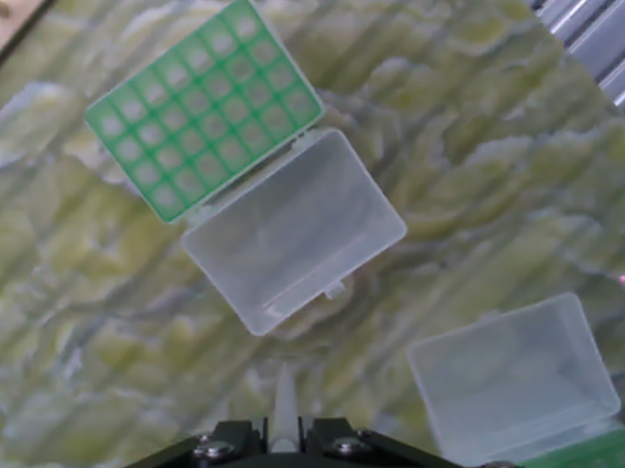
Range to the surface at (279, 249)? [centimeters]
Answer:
57.1 centimeters.
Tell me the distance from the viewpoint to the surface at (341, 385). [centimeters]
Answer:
59.6 centimeters.
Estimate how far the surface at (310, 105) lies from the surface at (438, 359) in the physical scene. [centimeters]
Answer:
27.9 centimeters.
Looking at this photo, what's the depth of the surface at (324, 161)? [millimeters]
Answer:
558 millimeters.
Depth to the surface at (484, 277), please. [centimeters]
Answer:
58.6 centimeters.
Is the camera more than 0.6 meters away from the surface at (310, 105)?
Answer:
No.
